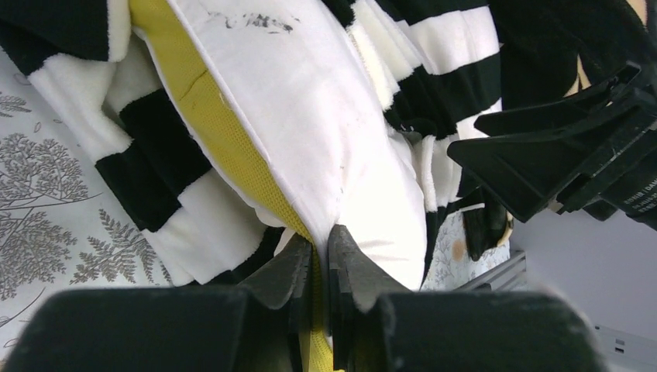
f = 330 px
The distance between the lens and point column 457, row 239 is 59 centimetres.
The distance between the lens and point column 250, row 121 is 14 centimetres.
The distance between the lens and point column 187, row 201 is 19 centimetres.
